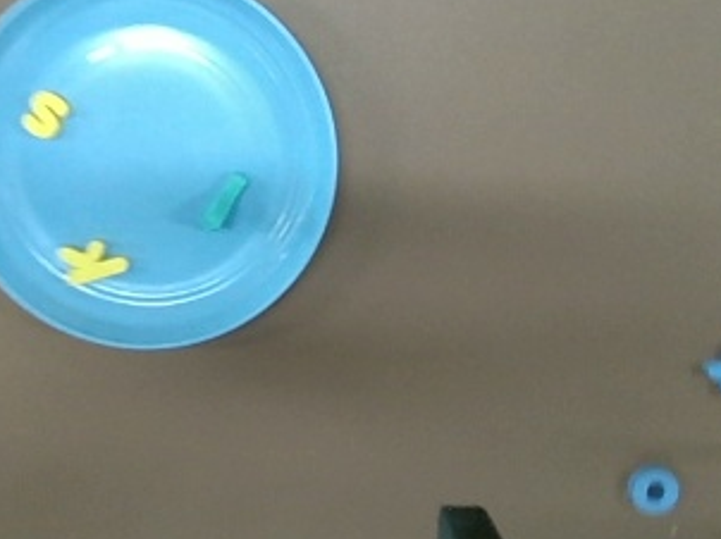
1. How far into the scene is the spot at pixel [282, 490], counting from the camera (m)?
0.529 m.
2. Give me the depth of the spot at pixel [430, 151]. Answer in m.
0.490 m.
3. From this vantage point, how far off is the spot at pixel [63, 351] (m)?
0.498 m.
